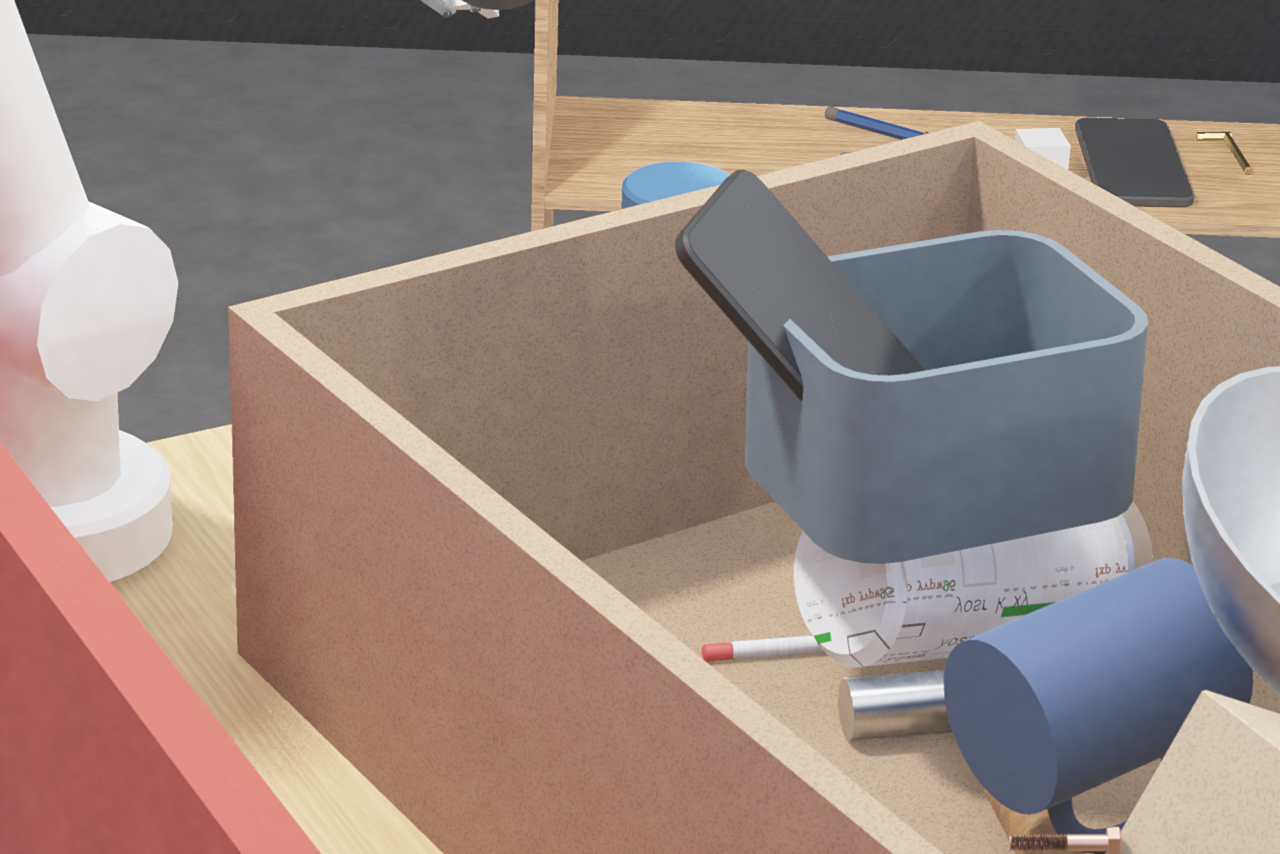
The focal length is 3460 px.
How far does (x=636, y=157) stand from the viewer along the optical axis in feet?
8.501

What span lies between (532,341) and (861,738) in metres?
0.229

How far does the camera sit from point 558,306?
1525 millimetres

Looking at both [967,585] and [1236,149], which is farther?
[1236,149]

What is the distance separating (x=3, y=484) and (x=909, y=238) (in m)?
0.599

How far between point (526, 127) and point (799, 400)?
2852 millimetres

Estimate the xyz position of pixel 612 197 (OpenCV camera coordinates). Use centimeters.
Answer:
(-2.0, -16.8, 252.6)

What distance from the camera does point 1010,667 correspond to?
130.8 centimetres

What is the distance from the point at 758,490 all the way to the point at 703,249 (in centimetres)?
26.7

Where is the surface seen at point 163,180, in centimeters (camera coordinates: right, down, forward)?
(-55.9, -28.9, 405.7)

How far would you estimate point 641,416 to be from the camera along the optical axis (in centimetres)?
158.1

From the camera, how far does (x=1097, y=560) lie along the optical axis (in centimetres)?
149.7

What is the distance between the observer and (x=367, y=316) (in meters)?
1.468

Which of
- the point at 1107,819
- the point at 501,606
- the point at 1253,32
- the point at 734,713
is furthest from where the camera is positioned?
the point at 1253,32

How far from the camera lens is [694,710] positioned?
1196mm

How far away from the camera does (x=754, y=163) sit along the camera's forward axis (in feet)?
8.492

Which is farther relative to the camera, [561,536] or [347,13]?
[347,13]
